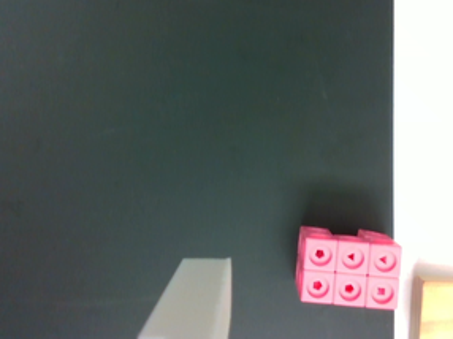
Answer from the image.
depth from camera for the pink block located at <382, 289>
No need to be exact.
30 centimeters or so.
